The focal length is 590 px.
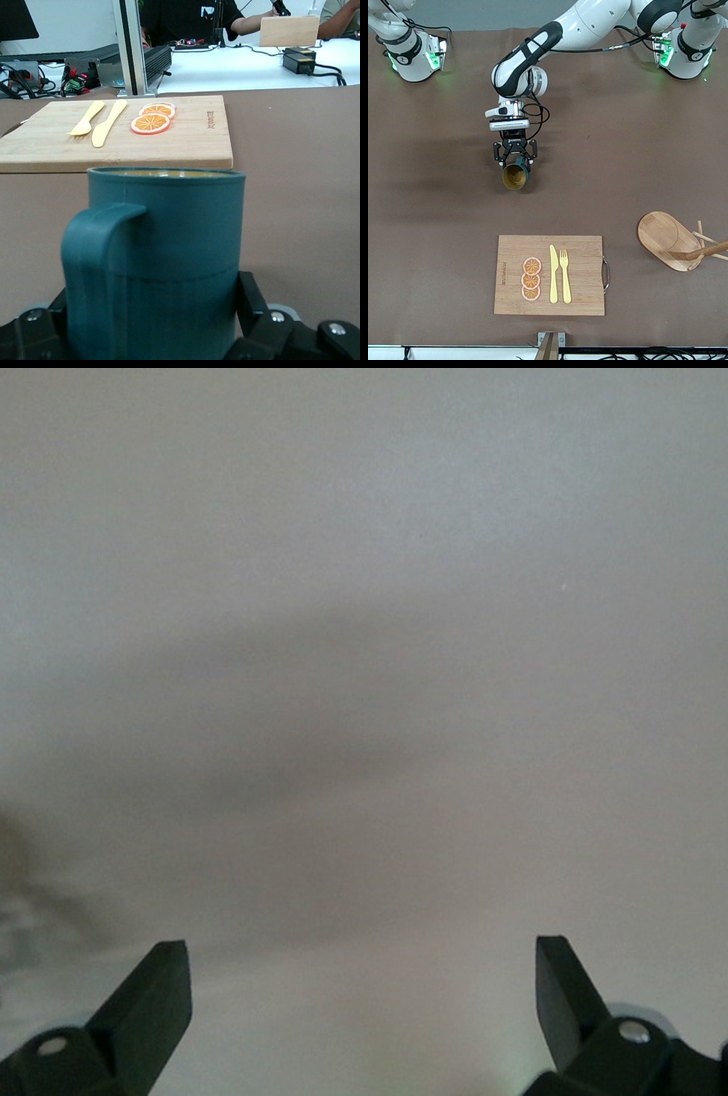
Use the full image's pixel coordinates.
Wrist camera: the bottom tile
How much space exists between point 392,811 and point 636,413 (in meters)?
0.367

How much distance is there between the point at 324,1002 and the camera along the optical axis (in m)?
0.588

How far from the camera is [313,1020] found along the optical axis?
1.954ft

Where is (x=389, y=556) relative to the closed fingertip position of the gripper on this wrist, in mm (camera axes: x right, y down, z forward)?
(20, -197, 293)

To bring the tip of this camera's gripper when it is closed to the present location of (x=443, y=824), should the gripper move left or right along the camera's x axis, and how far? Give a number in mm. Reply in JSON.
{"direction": "right", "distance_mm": 72}

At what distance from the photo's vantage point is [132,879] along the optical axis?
0.555 metres

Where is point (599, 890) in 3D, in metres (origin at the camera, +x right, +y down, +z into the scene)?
(0.222, 0.149, 0.537)

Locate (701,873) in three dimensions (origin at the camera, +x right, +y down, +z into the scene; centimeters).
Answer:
(31.7, 13.3, 52.7)

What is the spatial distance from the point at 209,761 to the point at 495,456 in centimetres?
33.7

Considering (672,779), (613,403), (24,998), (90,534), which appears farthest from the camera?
(24,998)

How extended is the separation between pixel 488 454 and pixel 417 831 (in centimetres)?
31.5

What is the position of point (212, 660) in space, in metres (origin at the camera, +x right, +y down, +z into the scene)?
(-0.122, -0.059, 0.488)

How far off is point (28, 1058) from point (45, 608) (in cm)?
45.3

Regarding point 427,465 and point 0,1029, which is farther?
point 0,1029

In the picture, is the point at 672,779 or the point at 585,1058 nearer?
the point at 585,1058

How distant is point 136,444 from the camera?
0.443 meters

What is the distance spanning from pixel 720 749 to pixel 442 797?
0.246 m

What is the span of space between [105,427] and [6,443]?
0.243 ft

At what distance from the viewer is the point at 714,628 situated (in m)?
0.460

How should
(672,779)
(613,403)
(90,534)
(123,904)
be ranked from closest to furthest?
(613,403) → (90,534) → (672,779) → (123,904)

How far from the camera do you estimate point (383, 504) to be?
44.6 centimetres

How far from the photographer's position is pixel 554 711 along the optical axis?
48.8 centimetres

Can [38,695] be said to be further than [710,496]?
Yes

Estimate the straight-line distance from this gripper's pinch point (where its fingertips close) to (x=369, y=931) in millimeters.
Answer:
418

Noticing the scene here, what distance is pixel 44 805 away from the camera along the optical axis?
1.755ft

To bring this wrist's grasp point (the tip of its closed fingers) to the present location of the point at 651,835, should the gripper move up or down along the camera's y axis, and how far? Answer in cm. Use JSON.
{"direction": "down", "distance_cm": 3.5}

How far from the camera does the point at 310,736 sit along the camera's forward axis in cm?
50.4
